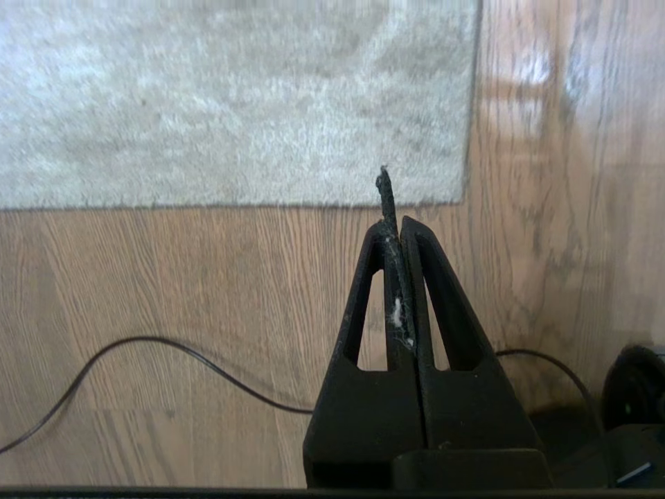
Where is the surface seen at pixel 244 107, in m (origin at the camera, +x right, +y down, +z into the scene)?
(-0.089, -0.145, 0.470)

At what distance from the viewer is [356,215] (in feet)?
1.67

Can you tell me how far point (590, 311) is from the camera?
51.9 cm

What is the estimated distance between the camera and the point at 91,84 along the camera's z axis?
478 millimetres

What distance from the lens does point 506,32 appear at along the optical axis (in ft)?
1.43

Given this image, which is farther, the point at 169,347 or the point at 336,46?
the point at 169,347

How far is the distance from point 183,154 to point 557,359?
1.647 ft

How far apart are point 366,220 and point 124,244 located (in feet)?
0.93

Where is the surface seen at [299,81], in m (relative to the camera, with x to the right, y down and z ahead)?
(-0.032, -0.167, 0.456)

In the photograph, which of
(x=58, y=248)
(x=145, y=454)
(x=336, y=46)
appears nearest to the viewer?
(x=336, y=46)

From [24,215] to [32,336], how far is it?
0.16 metres

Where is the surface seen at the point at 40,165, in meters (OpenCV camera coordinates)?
(-0.317, -0.091, 0.511)

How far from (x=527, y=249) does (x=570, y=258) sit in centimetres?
5.1

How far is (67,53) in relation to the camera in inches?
18.54

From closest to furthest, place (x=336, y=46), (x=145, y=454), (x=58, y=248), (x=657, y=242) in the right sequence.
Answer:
(x=336, y=46)
(x=657, y=242)
(x=58, y=248)
(x=145, y=454)

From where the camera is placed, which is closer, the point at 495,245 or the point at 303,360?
the point at 495,245

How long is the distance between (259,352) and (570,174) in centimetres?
41.9

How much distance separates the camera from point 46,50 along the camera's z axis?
1.548 feet

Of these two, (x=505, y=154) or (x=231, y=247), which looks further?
(x=231, y=247)

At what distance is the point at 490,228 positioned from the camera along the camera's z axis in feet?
1.64

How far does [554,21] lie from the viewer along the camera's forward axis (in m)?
0.43

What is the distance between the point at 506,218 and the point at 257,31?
1.065 ft

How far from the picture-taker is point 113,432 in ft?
2.06
